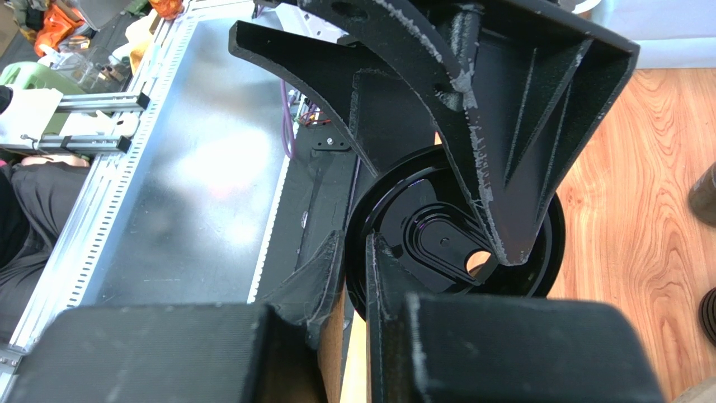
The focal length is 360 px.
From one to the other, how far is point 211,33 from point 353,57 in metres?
0.815

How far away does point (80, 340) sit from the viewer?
3.2 cm

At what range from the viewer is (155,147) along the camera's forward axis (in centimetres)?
73.2

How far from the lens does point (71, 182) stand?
77.8 cm

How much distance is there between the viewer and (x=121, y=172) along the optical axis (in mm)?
726

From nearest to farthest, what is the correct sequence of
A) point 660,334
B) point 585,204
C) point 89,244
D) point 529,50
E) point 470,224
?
point 529,50, point 470,224, point 660,334, point 585,204, point 89,244

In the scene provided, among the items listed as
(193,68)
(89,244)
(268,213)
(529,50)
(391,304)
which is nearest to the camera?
(391,304)

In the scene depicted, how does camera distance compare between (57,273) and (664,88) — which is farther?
(57,273)

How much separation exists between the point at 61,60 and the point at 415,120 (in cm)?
224.8

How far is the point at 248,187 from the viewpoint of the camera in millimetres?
625

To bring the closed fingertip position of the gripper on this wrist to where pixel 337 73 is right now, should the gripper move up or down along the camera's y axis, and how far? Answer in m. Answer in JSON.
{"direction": "up", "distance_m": 0.071}

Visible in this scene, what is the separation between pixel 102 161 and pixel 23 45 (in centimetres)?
201.6

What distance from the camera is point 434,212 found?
0.144 metres

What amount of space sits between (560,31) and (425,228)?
7.9 cm

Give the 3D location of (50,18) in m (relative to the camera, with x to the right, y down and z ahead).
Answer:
(-1.623, -0.974, 1.917)

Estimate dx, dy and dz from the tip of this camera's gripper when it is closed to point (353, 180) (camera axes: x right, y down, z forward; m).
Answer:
(0.001, -0.048, 0.426)

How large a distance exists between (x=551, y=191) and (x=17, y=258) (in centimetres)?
100.2

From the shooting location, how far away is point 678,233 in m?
0.424

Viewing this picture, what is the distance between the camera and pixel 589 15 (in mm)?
518

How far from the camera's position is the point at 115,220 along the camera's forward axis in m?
0.682

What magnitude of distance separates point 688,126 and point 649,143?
51 millimetres

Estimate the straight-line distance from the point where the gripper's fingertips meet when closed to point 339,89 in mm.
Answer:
65

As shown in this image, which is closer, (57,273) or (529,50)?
(529,50)

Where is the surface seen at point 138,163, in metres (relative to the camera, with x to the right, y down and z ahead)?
(-0.435, -0.075, 0.725)

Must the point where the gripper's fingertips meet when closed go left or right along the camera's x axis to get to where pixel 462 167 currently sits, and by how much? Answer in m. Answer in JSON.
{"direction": "right", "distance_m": 0.034}

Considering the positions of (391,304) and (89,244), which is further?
(89,244)

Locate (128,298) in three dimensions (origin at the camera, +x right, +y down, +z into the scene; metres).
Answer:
(-0.382, 0.167, 0.608)
